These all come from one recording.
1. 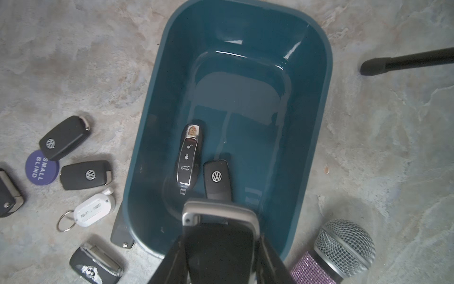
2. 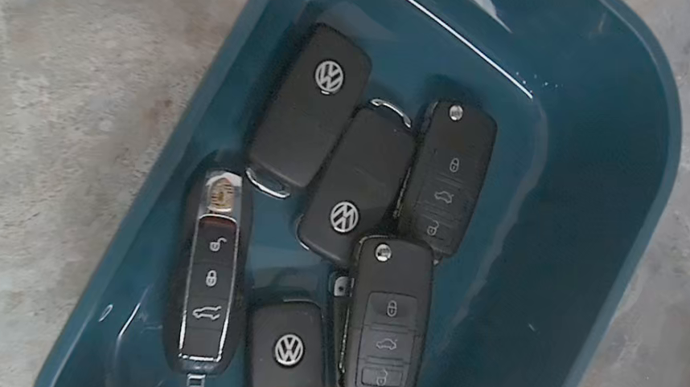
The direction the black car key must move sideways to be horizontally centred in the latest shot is left.
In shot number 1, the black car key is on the left.
